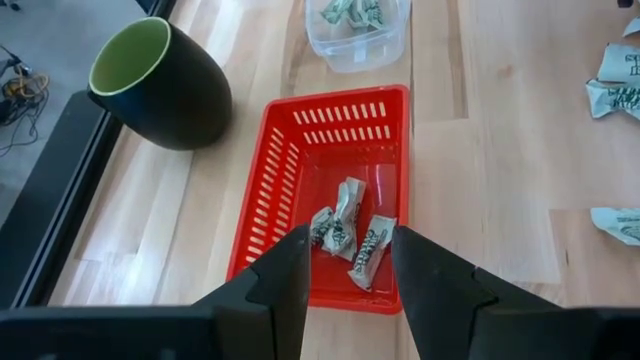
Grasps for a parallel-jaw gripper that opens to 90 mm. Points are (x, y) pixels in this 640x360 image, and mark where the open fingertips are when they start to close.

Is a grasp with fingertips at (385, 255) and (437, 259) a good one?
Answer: No

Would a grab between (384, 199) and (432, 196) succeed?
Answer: Yes

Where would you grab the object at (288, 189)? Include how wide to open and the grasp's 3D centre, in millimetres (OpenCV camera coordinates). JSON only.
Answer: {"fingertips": [[241, 192], [307, 184]], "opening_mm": 59, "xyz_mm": [-39, 5, 261]}

